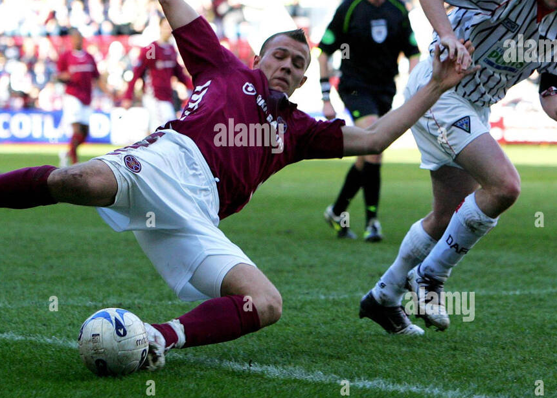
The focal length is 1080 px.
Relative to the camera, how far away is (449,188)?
5.75 meters

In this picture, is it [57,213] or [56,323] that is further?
[57,213]

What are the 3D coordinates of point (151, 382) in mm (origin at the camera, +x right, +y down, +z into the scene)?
(-464, 671, 3958)

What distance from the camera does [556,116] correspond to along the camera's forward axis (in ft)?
17.5

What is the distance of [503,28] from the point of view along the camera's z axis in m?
5.28

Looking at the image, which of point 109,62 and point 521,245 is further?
point 109,62

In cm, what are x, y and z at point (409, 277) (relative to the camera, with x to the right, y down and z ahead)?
(66, 40, 550)

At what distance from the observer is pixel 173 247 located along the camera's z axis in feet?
14.2

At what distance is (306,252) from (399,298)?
2.95m

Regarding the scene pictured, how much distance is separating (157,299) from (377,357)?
172cm

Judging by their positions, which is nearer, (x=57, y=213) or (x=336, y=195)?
(x=57, y=213)

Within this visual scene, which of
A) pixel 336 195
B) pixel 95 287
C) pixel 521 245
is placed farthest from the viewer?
pixel 336 195

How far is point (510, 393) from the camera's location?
4.04 m

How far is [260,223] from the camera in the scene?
33.6ft

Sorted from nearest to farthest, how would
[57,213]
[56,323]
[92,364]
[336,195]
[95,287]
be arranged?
[92,364] → [56,323] → [95,287] → [57,213] → [336,195]

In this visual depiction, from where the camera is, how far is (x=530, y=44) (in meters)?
5.32

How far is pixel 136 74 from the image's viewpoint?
50.6 ft

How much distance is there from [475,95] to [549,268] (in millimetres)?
2461

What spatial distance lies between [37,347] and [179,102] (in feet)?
65.0

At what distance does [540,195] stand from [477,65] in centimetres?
848

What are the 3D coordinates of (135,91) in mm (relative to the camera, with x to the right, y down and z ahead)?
(-3445, -2593, 25880)

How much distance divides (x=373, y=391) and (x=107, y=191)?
1247 mm

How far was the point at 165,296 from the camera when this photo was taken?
615cm
